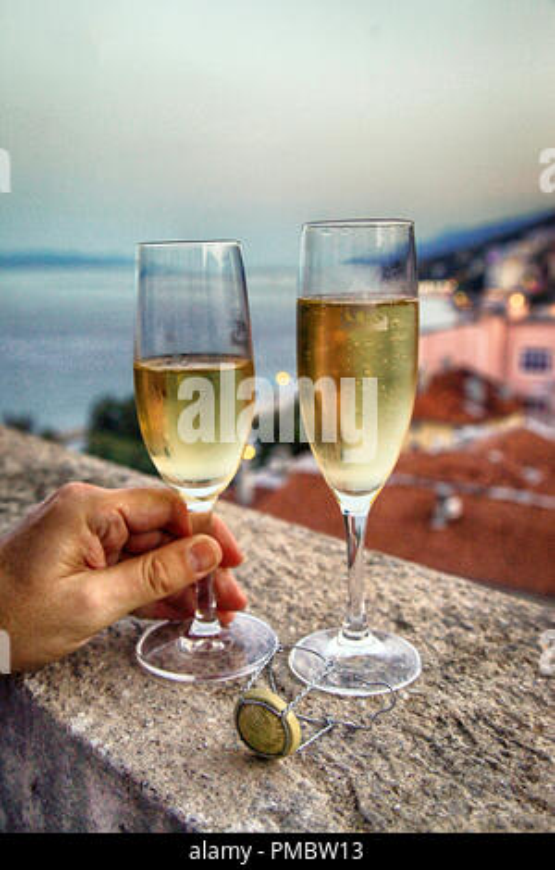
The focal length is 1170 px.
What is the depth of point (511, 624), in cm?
56.1
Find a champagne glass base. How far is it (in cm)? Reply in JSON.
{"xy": [206, 652], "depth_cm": 53.3}
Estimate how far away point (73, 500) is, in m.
0.525
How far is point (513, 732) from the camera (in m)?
0.470
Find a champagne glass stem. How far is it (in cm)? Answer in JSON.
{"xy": [204, 589], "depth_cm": 54.0}
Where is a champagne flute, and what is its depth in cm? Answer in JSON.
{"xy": [356, 417], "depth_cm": 48.4}
